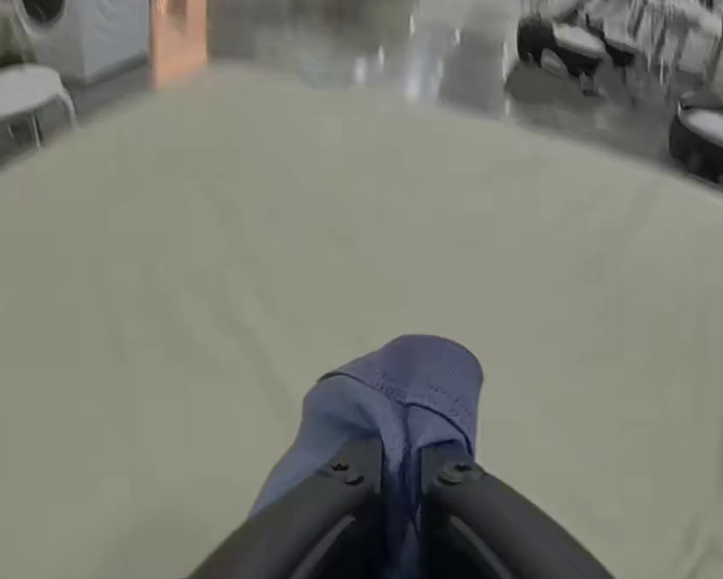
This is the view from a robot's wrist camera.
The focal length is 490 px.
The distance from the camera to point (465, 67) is 3237 mm.
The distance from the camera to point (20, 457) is 293 mm.
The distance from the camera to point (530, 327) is 467 mm.
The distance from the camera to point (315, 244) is 533 mm.
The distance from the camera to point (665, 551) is 286 mm.
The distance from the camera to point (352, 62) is 3003 mm.
